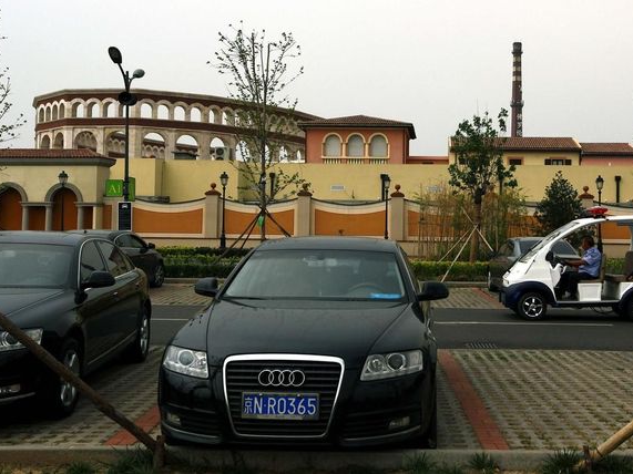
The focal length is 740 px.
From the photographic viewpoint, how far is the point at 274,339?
4.81 metres

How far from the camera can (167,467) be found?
4957mm

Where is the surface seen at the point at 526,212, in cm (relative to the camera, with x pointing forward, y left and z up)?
(3008, -859, 102)

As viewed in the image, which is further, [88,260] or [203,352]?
[88,260]

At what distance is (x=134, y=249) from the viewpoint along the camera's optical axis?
19114 millimetres

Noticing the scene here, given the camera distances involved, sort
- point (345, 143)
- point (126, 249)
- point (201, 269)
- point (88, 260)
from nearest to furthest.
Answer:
point (88, 260)
point (126, 249)
point (201, 269)
point (345, 143)

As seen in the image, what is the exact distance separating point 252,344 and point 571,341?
7.96 m

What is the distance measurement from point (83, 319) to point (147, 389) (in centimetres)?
119

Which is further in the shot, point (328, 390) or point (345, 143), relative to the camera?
point (345, 143)

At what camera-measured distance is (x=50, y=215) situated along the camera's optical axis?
128ft

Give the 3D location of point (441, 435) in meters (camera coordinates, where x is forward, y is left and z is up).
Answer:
(5.75, -0.98, -1.56)

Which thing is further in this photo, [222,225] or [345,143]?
[345,143]

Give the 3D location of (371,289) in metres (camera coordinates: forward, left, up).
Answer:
(6.10, -0.46, -0.44)

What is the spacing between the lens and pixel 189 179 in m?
47.6

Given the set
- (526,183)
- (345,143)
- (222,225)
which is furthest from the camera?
(345,143)

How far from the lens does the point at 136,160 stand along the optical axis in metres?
46.4

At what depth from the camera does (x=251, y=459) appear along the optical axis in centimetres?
491

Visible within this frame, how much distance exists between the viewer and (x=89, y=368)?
6929 mm

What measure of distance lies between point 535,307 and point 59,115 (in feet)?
242

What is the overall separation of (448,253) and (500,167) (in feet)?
12.3

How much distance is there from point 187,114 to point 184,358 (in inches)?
2948

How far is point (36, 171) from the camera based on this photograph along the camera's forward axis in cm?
3925

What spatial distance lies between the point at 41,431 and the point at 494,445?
353cm
